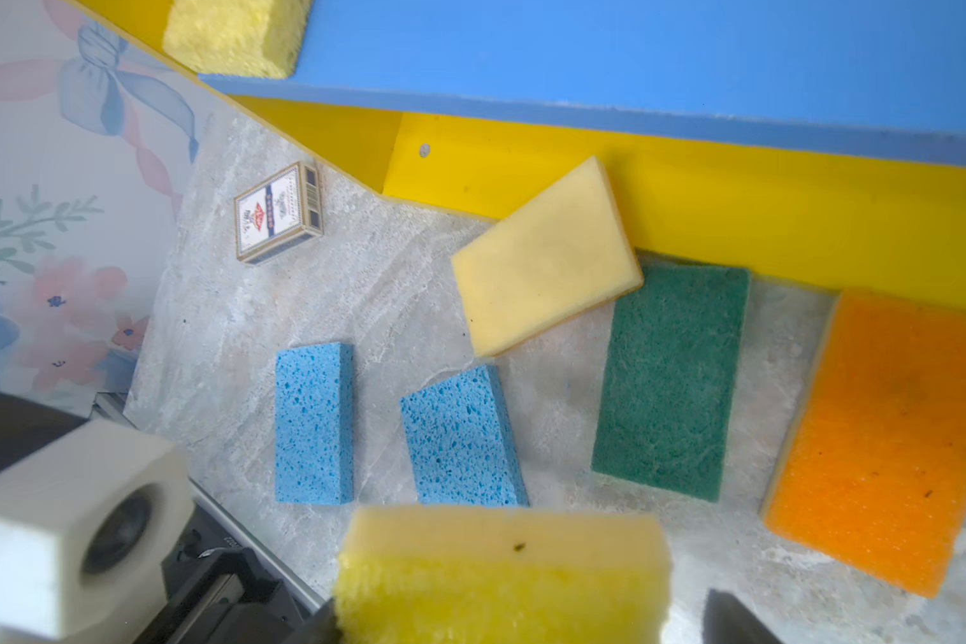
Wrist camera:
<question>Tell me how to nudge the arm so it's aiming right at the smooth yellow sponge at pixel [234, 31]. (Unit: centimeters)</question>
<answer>12.1 centimetres to the left, then 12.7 centimetres up.</answer>
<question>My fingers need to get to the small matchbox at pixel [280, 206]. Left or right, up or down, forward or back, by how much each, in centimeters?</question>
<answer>21.2 centimetres to the left, then 4.1 centimetres up, then 33.4 centimetres forward.</answer>
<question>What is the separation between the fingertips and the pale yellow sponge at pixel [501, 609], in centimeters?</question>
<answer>1.7 centimetres.</answer>
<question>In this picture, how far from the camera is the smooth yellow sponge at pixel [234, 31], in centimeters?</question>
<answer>17.9 centimetres.</answer>
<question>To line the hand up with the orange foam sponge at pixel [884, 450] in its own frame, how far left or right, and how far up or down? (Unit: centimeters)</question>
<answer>16.3 centimetres to the right, then 3.0 centimetres down.</answer>
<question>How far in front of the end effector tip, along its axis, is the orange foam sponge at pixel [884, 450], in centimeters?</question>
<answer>9.6 centimetres.</answer>
